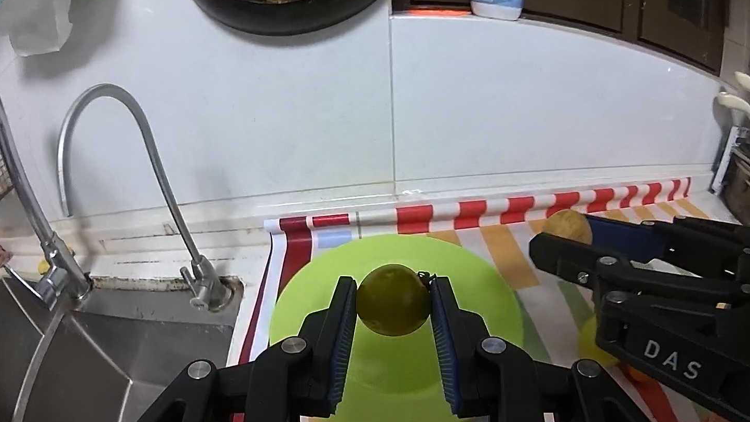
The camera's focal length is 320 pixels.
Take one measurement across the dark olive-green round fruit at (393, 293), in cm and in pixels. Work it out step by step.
True size ≈ 2.9 cm
Edge pixels: (393, 263), (393, 337)
Apparent size = 337 − 263 = 74 px
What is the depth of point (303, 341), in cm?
7.5
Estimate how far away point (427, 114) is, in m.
0.333
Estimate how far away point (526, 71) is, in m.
0.314
